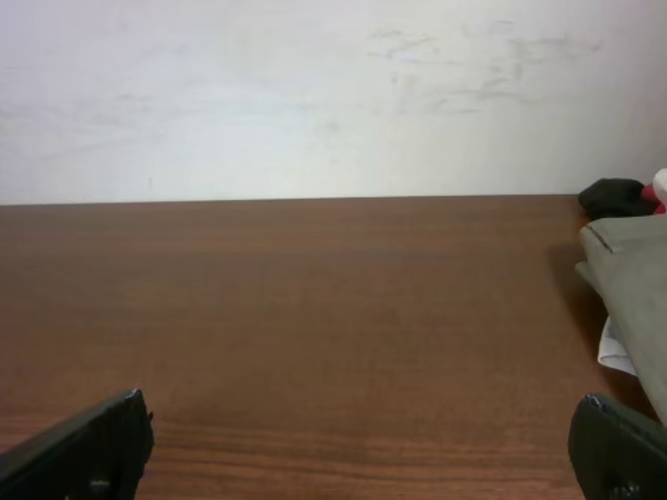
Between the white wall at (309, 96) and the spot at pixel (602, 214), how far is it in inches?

My estimate is 15.3 inches.

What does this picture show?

A mostly bare brown wooden surface in front of a scuffed white wall, with what looks like a pile of fabric at the right edge and two dark gripper fingers in the bottom corners.

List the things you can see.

Brown wooden surface, white wall, fabric items, two gripper fingers

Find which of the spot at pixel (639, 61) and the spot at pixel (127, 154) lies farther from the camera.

The farther one is the spot at pixel (127, 154).

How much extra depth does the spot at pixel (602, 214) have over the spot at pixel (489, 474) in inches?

Something like 10.4 inches.

